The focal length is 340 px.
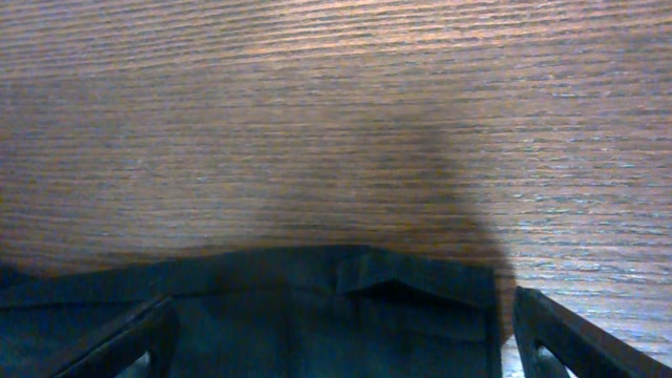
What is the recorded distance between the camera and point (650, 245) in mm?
94

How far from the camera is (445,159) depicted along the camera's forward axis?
10.3 centimetres

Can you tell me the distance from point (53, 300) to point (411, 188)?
0.133m

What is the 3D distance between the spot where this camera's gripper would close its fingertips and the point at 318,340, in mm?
17

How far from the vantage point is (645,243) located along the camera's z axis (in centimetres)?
9.4

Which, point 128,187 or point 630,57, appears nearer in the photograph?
point 630,57

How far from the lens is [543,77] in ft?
0.325

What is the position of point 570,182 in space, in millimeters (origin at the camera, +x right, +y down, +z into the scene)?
(69, -2, 97)

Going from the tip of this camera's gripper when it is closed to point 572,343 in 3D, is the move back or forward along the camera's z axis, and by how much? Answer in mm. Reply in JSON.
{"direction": "back", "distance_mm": 24}

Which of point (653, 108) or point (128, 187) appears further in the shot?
point (128, 187)

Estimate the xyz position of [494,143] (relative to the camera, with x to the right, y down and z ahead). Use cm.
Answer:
(4.8, -1.3, 10.1)

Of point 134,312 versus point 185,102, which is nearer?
point 134,312

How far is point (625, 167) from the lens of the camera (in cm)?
9.5

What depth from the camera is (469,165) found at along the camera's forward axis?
0.335 feet

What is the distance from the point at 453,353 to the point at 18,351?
0.154 metres

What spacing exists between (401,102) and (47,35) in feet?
0.443

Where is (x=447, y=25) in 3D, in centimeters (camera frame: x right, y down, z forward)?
(3.5, -5.0, 10.4)

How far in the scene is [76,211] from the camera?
0.125 meters

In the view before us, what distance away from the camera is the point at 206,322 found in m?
0.113

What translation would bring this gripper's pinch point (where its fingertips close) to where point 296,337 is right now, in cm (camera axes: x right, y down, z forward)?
(-1.1, 1.2, 1.2)

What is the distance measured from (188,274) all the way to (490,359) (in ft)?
0.322

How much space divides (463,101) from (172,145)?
9.7 cm

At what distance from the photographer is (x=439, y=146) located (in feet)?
0.340

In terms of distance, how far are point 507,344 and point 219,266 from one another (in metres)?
0.092

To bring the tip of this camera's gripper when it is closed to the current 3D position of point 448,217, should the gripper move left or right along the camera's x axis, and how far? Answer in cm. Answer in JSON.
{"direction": "right", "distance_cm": 3.5}
